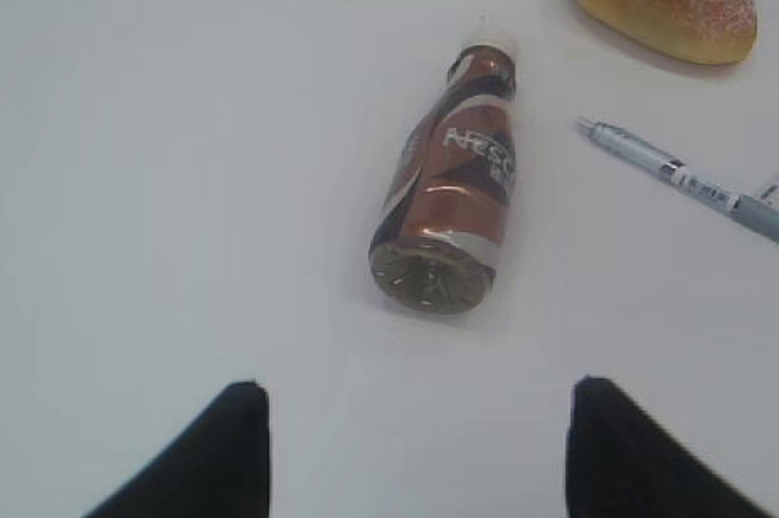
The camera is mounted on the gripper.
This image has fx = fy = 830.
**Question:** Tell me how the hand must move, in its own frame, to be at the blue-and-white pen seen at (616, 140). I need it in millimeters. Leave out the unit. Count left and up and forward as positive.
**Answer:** -111, -47, 333

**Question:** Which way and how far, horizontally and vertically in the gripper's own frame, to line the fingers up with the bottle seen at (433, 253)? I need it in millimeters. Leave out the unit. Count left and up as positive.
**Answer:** -9, -67

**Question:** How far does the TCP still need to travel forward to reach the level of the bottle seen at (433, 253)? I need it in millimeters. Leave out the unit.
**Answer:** 224

